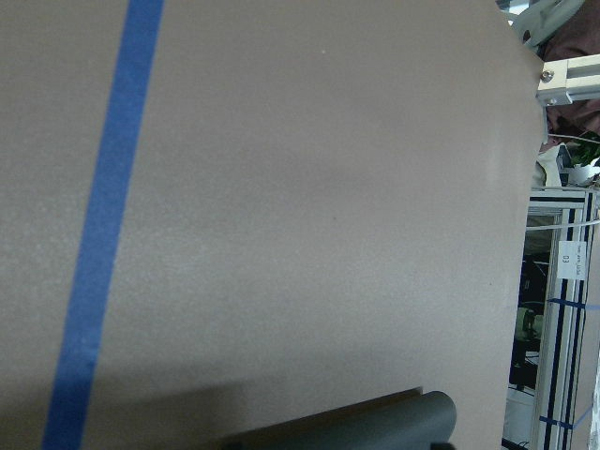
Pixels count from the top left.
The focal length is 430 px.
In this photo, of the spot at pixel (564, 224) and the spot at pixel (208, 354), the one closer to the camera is the spot at pixel (208, 354).
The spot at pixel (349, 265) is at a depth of 8.2 inches.
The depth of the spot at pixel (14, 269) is 4.2 inches.
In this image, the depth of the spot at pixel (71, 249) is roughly 4.5 inches.
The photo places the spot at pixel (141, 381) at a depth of 5.2 inches.
